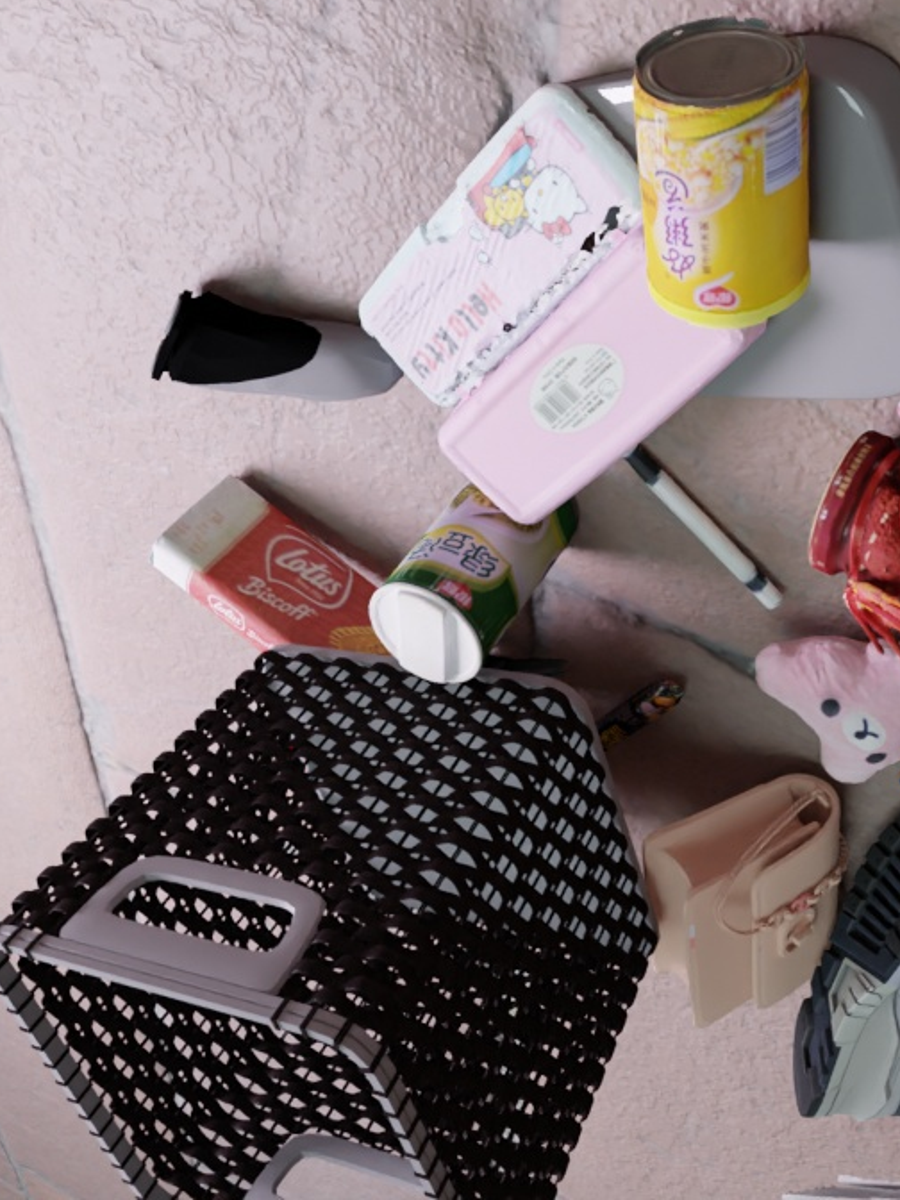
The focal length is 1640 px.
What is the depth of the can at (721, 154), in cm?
64.8
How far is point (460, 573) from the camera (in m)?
0.851
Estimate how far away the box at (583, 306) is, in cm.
78.5
